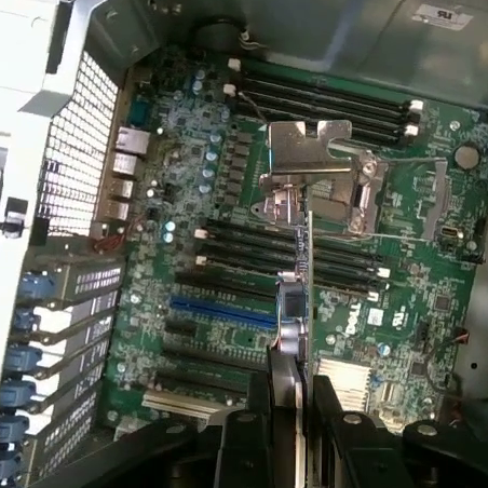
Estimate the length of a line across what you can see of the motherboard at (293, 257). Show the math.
Real size ≈ 28.6 cm
Opposite edges: (126, 235), (472, 282)
Size in the image = sqrt((472 - 126)^2 + (282 - 235)^2) = 349 px
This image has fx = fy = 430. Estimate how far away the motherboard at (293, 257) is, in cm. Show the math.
Distance from the camera = focal length * real size / size in the image = 430 * 28.6 / 349 = 35.2 cm
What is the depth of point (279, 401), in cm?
13.3
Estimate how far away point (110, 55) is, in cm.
26.8
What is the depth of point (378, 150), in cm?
34.5
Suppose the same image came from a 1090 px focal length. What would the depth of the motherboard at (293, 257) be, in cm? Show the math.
Distance from the camera = focal length * real size / size in the image = 1090 * 28.6 / 349 = 89.3 cm
